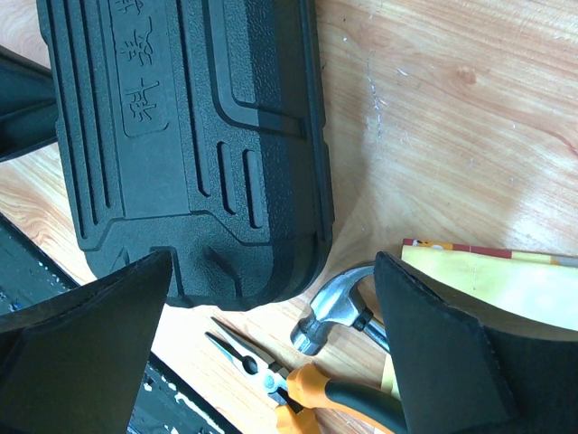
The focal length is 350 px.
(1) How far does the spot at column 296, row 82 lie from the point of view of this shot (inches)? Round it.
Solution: 6 in.
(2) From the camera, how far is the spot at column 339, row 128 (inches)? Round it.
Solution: It's roughly 8 in from the lens.
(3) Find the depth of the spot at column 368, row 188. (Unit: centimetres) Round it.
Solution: Looks like 19 cm.
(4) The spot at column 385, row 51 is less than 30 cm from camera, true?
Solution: Yes.
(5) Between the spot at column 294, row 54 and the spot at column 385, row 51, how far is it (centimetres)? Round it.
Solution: I get 6 cm.
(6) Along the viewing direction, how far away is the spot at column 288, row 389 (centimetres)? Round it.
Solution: I'd say 21 cm.
